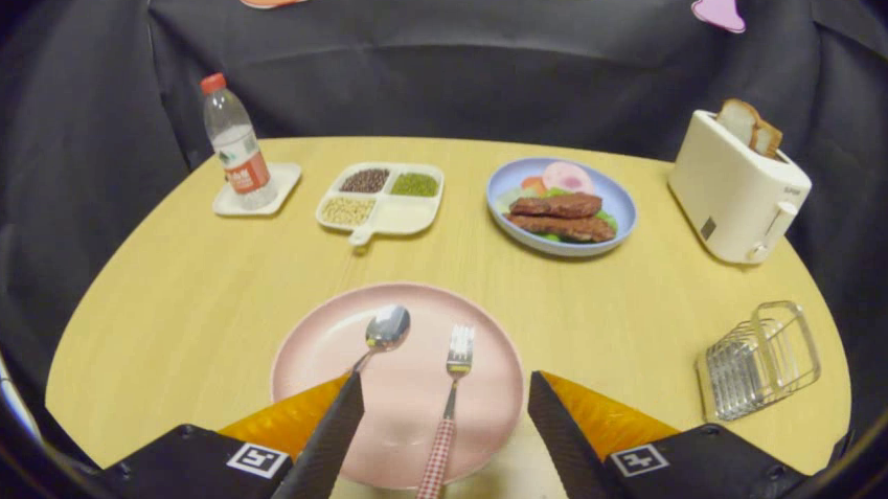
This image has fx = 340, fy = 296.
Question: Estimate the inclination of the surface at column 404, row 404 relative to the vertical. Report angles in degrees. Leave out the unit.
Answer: 89

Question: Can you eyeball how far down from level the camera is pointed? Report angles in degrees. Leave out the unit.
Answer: 47

